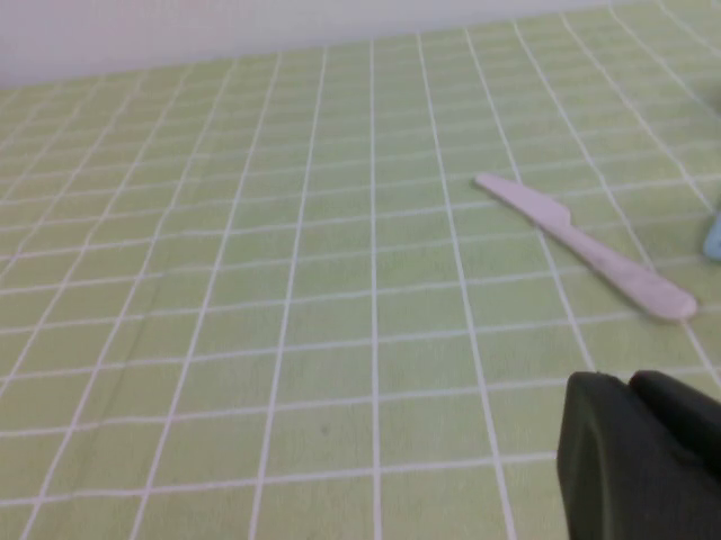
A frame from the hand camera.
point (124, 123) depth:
65.3 cm
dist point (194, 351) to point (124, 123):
37.2 cm
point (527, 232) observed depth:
40.4 cm
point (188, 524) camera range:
27.5 cm
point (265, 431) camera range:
30.8 cm
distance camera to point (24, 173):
59.1 cm
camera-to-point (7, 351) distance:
38.7 cm
